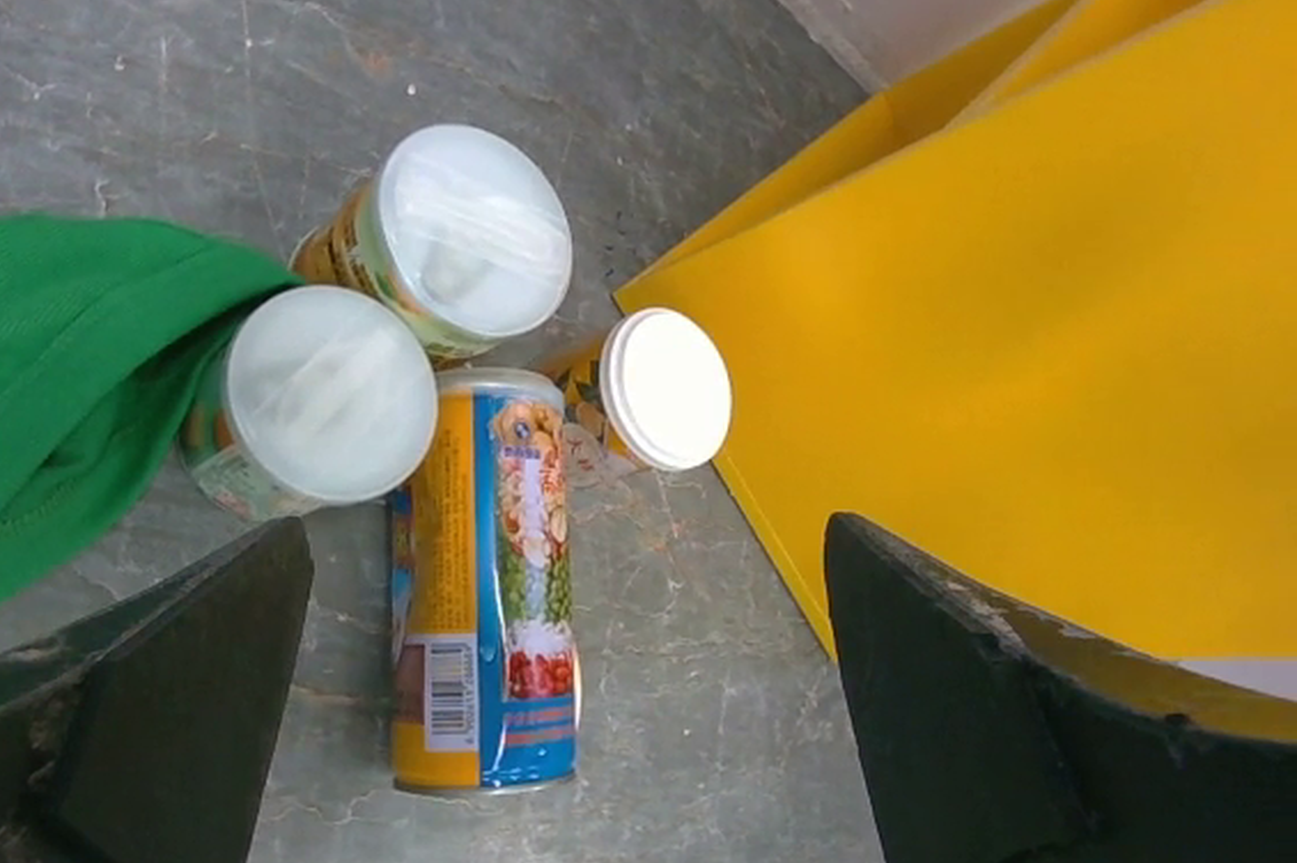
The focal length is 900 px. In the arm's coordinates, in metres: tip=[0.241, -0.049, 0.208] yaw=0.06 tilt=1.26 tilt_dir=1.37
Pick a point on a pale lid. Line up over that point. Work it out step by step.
Pale lid: at (329, 382)
Going straight down, the gripper lands at: (198, 616)
Offset right in the picture: about 0.011 m
Offset up in the picture: about 0.065 m
Picture right, in the arm's axes = (cos(yaw), sin(yaw)) = (cos(0.06), sin(0.06)) = (0.998, 0.060)
Picture up, in the arm's axes = (-sin(yaw), cos(yaw)) = (-0.060, 0.998)
Move = offset right * picture right + offset up * picture up = 0.011 * (0.998, 0.060) + 0.065 * (-0.060, 0.998) = (0.007, 0.066) m
New position = tip + move = (0.241, -0.049) + (0.007, 0.066) = (0.248, 0.017) m
Distance to move = sqrt(0.007^2 + 0.066^2) = 0.066 m
Lined up to begin with (within 0.02 m)? 0.066 >= 0.02, so no
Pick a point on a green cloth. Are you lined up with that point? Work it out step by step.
Green cloth: at (8, 405)
Going straight down, the gripper lands at: (198, 616)
Offset right in the picture: about -0.069 m
Offset up in the picture: about 0.050 m
Picture right, in the arm's axes = (cos(yaw), sin(yaw)) = (cos(0.06), sin(0.06)) = (0.998, 0.060)
Picture up, in the arm's axes = (-sin(yaw), cos(yaw)) = (-0.060, 0.998)
Move = offset right * picture right + offset up * picture up = -0.069 * (0.998, 0.060) + 0.050 * (-0.060, 0.998) = (-0.072, 0.046) m
New position = tip + move = (0.241, -0.049) + (-0.072, 0.046) = (0.169, -0.003) m
Distance to move = sqrt((-0.072)^2 + 0.046^2) = 0.085 m
Lined up (within 0.02 m)? 0.085 >= 0.02, so no
